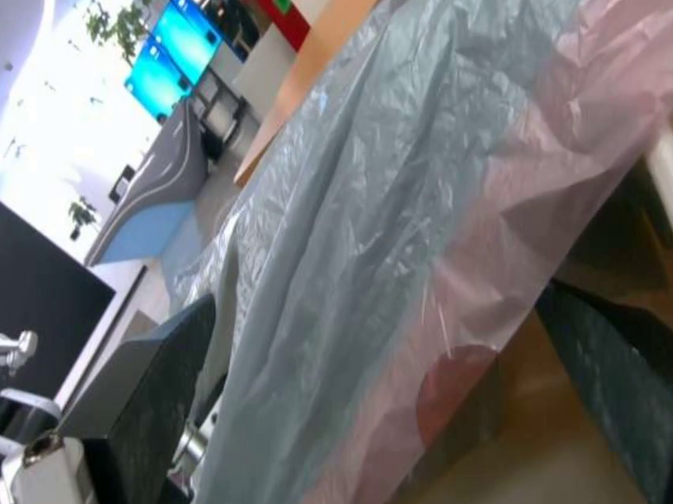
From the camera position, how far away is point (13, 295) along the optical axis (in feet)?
17.216

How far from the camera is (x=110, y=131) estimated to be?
18.095 feet

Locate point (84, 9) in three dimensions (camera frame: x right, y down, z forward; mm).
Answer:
(-3284, -2371, 5100)

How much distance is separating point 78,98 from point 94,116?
24.3cm

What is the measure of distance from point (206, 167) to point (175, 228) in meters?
0.829

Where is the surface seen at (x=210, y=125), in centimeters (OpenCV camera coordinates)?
(-183.4, -138.6, 571.9)

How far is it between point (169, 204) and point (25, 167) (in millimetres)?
1872

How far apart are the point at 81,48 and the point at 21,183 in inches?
64.47

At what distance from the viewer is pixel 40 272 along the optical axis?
547.2 cm

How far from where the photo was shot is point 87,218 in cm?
568.2

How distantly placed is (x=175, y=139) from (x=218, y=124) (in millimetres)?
621

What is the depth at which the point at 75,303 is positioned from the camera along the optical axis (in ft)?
18.470

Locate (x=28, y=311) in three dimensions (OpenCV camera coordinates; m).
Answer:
(-4.191, 0.610, 5.300)

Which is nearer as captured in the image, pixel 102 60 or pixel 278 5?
pixel 278 5

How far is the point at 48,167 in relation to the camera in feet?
17.768

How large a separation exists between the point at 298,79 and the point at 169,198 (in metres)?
5.632

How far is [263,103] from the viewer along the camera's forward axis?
117.7 cm

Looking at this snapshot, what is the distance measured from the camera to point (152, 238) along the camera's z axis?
19.000 ft

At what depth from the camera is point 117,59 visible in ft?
17.519
